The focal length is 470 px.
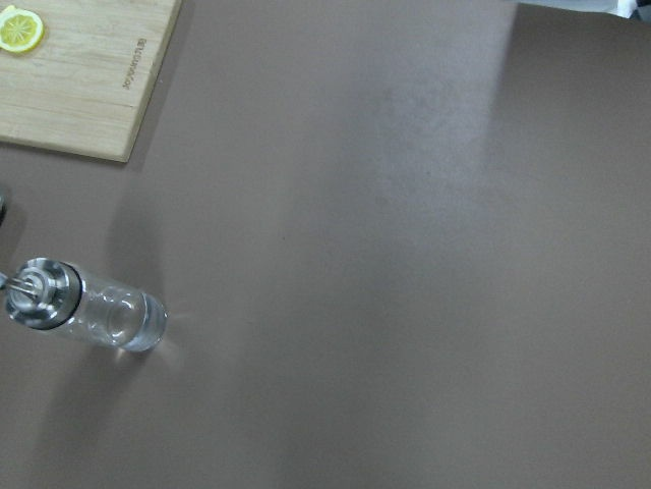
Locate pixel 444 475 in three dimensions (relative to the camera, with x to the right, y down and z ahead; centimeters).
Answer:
(10.9, 21.5, 43.5)

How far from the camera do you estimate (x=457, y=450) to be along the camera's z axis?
440mm

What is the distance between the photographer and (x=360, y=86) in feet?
1.797

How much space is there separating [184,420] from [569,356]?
381 millimetres

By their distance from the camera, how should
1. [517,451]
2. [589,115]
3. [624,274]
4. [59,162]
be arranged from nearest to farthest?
[517,451] < [624,274] < [589,115] < [59,162]

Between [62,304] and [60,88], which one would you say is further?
[60,88]

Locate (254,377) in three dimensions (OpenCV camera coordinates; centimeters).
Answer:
(-7.2, 13.5, 47.3)

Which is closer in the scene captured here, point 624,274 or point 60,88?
point 624,274

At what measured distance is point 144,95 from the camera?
0.556m

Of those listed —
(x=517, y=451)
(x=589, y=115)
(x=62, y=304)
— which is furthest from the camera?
(x=589, y=115)

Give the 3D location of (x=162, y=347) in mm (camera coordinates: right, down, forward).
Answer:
(-171, 109, 490)

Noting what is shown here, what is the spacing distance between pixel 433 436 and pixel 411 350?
0.265 ft

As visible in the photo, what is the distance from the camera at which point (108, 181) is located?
1.790 ft

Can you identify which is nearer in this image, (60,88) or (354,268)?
(354,268)

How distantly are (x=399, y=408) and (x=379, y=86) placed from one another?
1.157ft

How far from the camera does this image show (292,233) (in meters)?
0.508

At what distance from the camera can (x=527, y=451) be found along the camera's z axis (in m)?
0.434

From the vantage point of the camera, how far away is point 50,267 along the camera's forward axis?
13.66 inches

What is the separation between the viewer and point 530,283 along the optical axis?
0.473m

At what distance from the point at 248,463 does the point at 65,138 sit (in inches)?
16.39

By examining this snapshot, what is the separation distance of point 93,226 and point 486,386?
45.4 centimetres

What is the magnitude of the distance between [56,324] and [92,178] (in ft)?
0.830

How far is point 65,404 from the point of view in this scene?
483 millimetres
